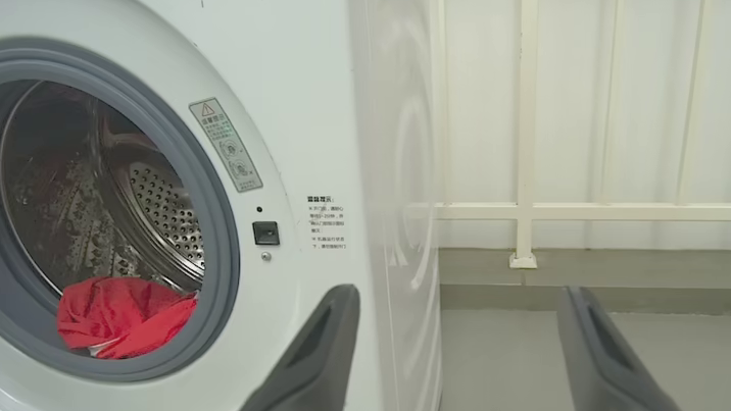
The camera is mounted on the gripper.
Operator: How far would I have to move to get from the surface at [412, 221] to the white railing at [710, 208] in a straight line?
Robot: 38.1 inches
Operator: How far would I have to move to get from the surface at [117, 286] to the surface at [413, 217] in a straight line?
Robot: 14.2 inches
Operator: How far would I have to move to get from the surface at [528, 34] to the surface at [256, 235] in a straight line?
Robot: 36.9 inches
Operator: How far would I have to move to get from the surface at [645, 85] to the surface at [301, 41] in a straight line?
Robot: 44.2 inches
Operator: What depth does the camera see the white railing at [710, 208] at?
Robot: 45.4 inches
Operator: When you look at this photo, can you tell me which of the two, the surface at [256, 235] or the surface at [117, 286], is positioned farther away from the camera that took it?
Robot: the surface at [117, 286]
